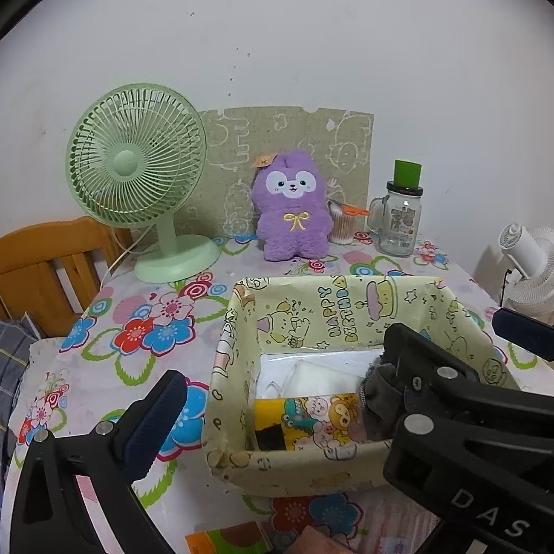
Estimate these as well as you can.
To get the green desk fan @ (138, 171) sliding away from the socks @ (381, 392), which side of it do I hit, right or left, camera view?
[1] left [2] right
2
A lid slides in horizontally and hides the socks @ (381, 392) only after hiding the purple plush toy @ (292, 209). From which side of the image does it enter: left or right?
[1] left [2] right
1
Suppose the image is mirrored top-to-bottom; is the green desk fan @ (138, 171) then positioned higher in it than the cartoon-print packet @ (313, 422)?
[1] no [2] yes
1
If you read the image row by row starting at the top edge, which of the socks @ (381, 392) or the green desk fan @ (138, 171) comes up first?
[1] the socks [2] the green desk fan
2
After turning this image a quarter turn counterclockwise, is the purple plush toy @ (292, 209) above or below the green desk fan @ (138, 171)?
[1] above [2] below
1
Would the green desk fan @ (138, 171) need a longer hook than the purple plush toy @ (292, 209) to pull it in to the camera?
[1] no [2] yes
1
